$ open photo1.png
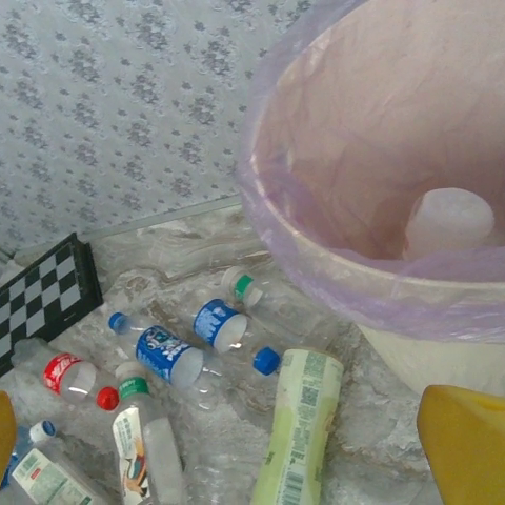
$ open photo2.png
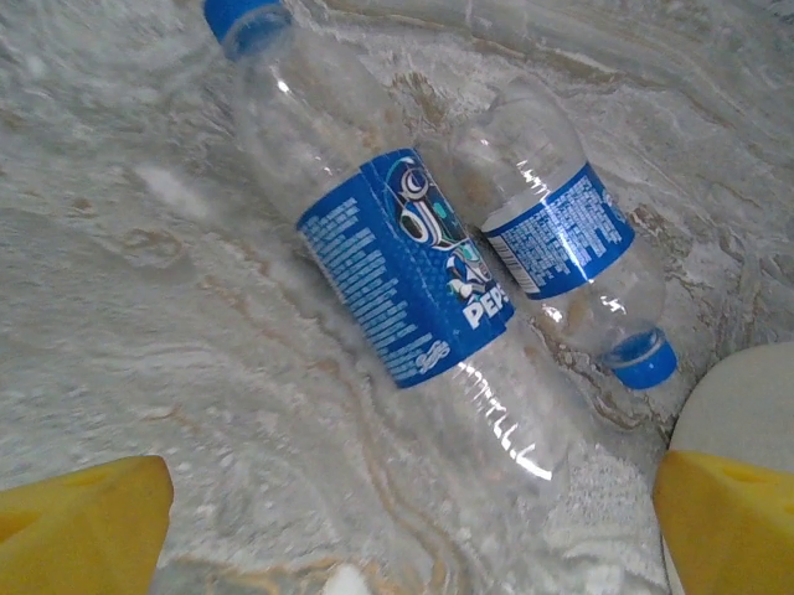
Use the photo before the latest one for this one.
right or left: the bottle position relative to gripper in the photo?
Left.
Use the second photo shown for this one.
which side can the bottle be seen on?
Right.
